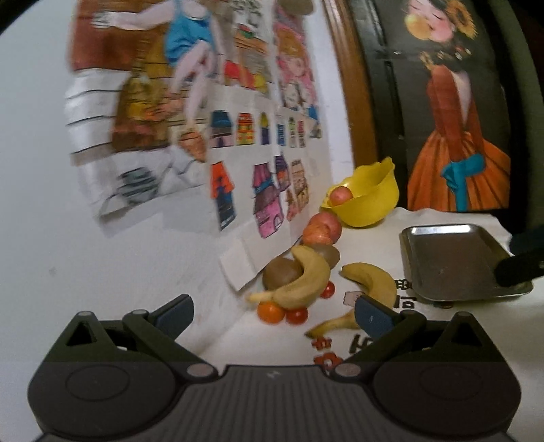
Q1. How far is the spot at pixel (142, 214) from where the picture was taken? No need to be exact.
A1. roughly 8 in

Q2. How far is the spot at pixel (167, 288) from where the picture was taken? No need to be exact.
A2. roughly 9 in

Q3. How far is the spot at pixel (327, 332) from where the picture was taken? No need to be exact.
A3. roughly 11 in

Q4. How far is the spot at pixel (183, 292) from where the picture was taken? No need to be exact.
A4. roughly 10 in

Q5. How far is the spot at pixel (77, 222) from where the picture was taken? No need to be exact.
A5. roughly 6 in

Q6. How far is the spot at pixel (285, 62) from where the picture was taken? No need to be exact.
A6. roughly 18 in

